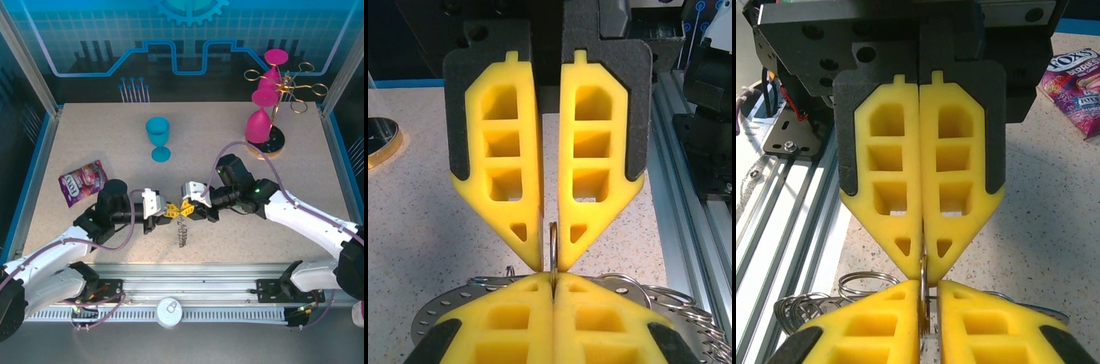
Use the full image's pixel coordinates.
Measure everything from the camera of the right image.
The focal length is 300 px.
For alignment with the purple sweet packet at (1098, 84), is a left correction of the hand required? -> No
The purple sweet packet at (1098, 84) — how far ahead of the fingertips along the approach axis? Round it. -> About 14 inches
